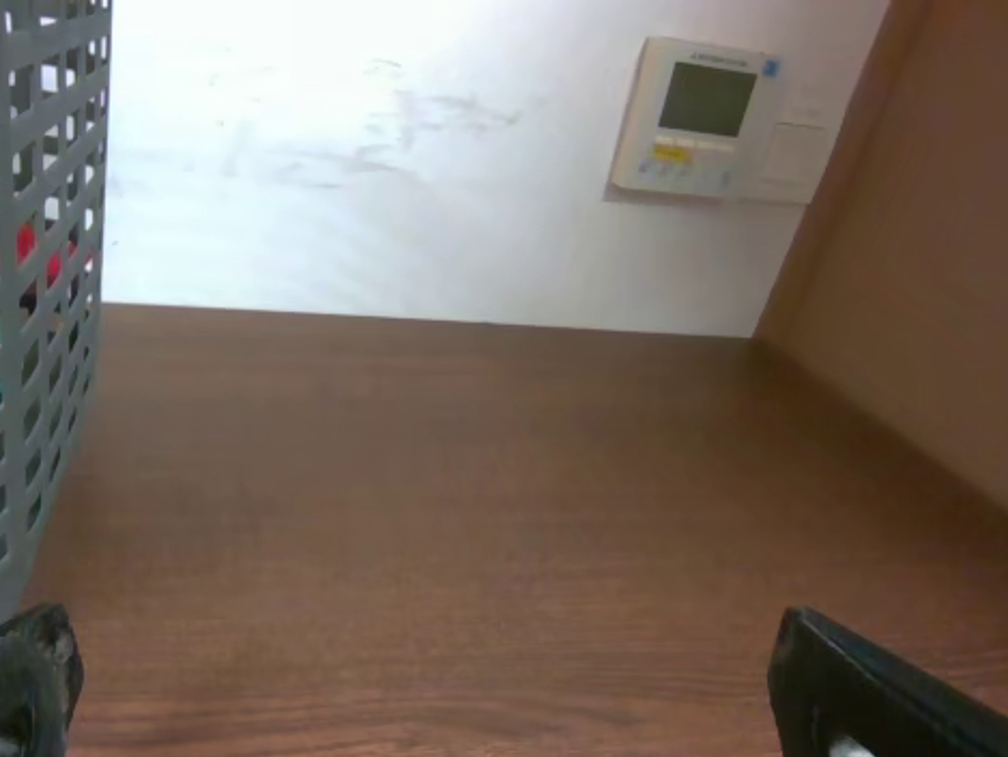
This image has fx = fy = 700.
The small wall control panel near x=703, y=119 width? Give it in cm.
12.6 cm.

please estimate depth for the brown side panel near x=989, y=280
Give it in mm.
540 mm.

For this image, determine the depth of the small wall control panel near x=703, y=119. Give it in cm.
62.0 cm.

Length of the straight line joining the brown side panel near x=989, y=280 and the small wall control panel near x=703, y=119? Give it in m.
0.260 m.

